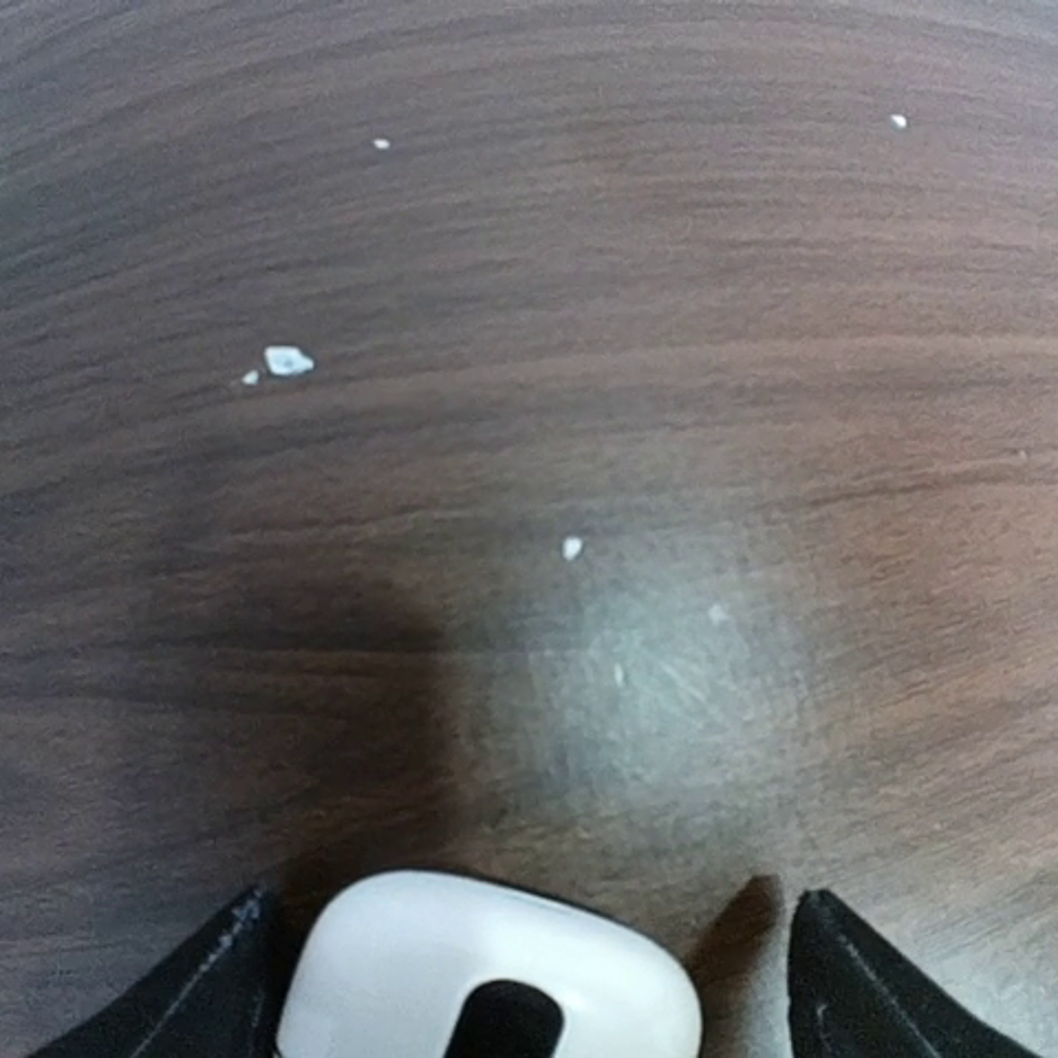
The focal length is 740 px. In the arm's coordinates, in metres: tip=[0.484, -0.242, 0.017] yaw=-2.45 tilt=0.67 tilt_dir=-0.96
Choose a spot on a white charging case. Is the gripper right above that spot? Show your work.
White charging case: pixel (404, 959)
Spot straight below the gripper: (539, 935)
Gap right in the picture ≈ -0.017 m
Gap up in the picture ≈ -0.002 m
Picture right, in the arm's axes = (cos(yaw), sin(yaw)) = (cos(-2.45), sin(-2.45)) = (-0.770, -0.638)
Picture up, in the arm's axes = (-sin(yaw), cos(yaw)) = (0.638, -0.770)
Move = gap right × picture right + gap up × picture up = -0.017 × (-0.770, -0.638) + (-0.002) × (0.638, -0.770) = (0.012, 0.012) m
New position = tip + move = (0.484, -0.242) + (0.012, 0.012) = (0.496, -0.230) m
Distance to move = √(0.012² + 0.012²) = 0.017 m
Lined up (within 0.02 m)? 0.017 < 0.02, so yes
